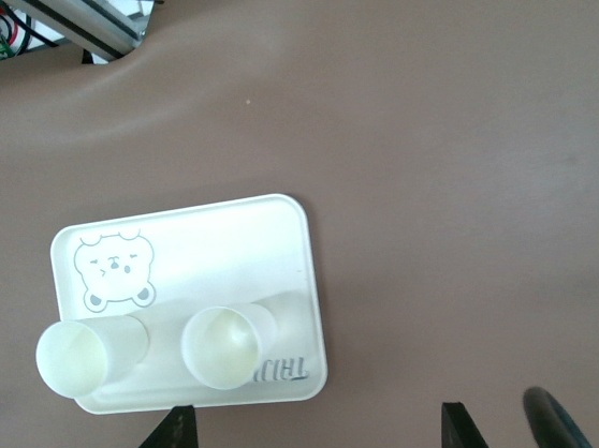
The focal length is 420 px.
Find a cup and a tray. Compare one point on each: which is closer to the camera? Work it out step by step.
Cup: pixel (82, 354), depth ~ 41.0 cm
Tray: pixel (189, 259), depth ~ 46.2 cm
Depths: 41.0 < 46.2
Answer: cup
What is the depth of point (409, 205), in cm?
42.5
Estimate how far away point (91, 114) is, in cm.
47.4
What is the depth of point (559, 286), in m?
0.406
